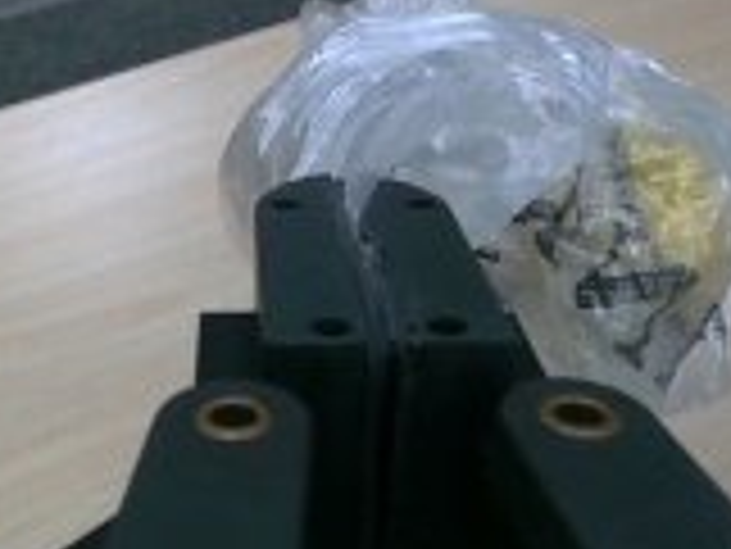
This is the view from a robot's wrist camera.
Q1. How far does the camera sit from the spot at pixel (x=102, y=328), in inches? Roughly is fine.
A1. 11 in

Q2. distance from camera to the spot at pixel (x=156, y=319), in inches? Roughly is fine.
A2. 11 in

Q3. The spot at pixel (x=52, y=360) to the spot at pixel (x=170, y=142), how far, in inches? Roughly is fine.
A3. 4 in

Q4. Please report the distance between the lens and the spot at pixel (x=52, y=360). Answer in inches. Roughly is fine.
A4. 11 in

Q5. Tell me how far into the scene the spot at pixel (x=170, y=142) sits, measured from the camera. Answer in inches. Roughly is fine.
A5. 13 in

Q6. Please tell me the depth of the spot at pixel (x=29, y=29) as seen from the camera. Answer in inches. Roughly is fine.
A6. 56 in

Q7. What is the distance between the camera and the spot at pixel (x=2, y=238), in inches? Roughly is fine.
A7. 12 in

